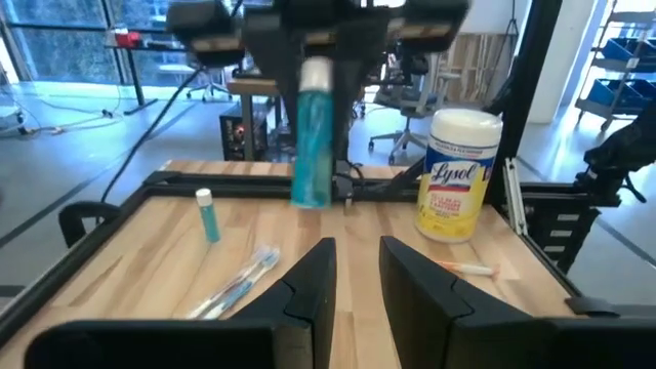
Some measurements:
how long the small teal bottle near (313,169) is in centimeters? About 9.2 cm
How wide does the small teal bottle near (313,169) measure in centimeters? About 2.0 cm
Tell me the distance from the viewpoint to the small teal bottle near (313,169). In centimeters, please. About 19.6 cm
